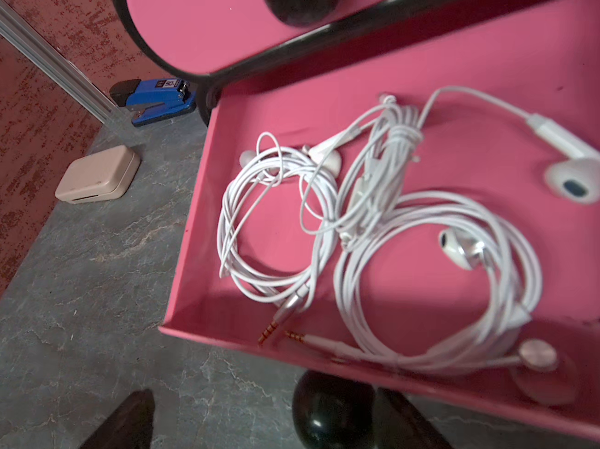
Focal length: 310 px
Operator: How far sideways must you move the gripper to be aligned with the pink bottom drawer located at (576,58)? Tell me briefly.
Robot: Roughly 112 millimetres right for the pink bottom drawer.
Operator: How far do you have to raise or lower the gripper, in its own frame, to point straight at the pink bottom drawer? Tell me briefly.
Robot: A correction of 90 millimetres up.
